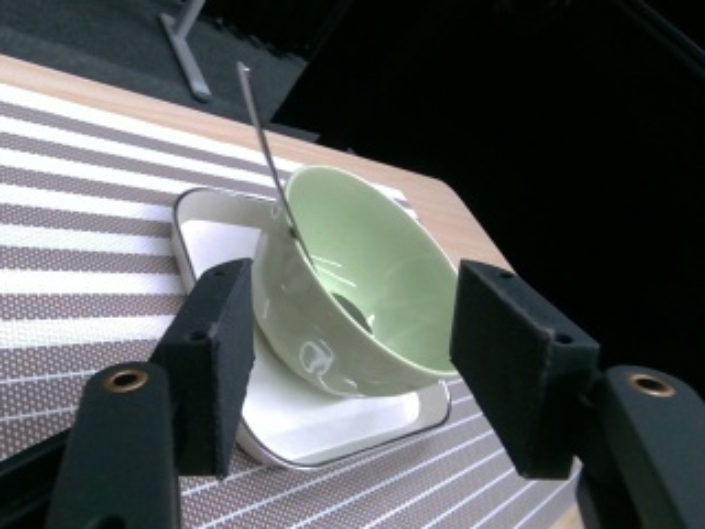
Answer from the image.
farther item, the spot at (102, 270) vs the bowl at (364, 287) - the bowl at (364, 287)
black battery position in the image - not in view
